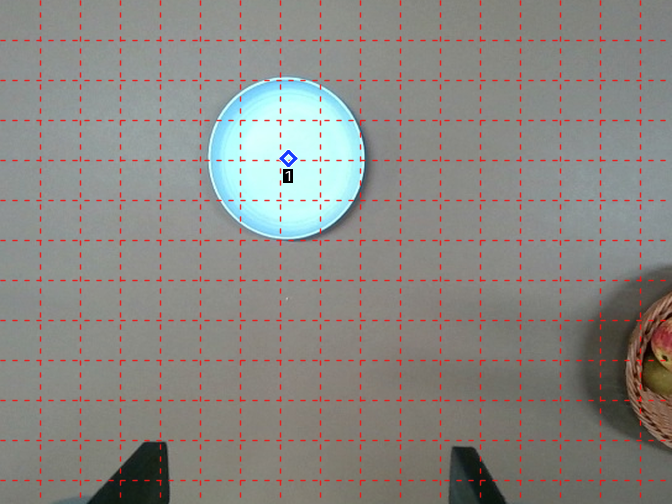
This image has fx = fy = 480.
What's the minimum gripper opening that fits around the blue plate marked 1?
I'd estimate 20.0cm.
